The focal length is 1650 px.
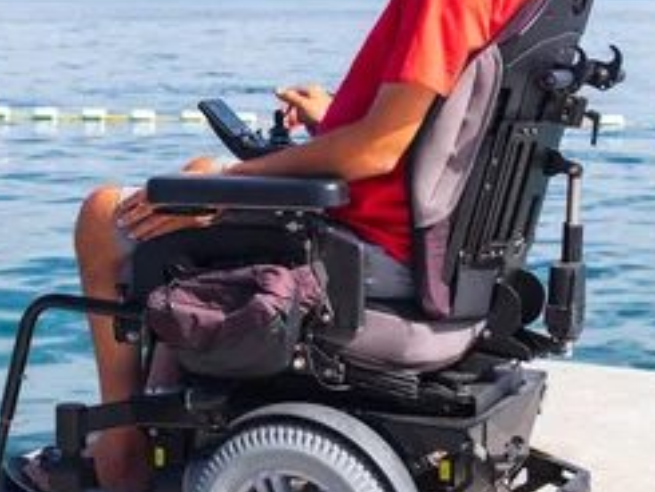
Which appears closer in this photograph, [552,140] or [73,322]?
[552,140]

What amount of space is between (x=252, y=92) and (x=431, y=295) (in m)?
29.3

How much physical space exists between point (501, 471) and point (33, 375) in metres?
5.25

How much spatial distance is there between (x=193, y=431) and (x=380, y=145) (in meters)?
0.85

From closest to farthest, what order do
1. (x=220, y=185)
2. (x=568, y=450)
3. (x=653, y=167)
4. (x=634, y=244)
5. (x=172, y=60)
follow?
(x=220, y=185), (x=568, y=450), (x=634, y=244), (x=653, y=167), (x=172, y=60)

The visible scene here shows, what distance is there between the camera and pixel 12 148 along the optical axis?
833 inches

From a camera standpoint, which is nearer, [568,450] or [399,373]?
[399,373]

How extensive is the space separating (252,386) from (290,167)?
527mm

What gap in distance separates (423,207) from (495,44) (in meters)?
0.37

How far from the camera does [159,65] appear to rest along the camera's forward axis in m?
44.1

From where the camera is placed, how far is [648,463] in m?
5.09

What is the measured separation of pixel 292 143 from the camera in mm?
3859

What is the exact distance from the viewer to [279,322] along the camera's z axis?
344cm

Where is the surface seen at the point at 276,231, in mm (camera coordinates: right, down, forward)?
(-110, -32, 3566)

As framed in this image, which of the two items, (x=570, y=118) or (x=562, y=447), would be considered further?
(x=562, y=447)

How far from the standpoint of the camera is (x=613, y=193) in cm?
1753

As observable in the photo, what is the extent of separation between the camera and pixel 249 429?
363cm

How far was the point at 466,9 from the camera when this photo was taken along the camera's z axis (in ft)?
11.2

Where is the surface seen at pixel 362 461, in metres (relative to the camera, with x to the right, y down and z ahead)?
(0.07, 0.46, 3.55)

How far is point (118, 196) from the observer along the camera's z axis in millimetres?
3844

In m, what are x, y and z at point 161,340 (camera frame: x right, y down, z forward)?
(-0.37, 0.21, 3.67)

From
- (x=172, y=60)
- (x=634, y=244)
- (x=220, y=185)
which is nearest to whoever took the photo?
(x=220, y=185)

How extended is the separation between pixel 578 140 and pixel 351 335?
66.5 feet
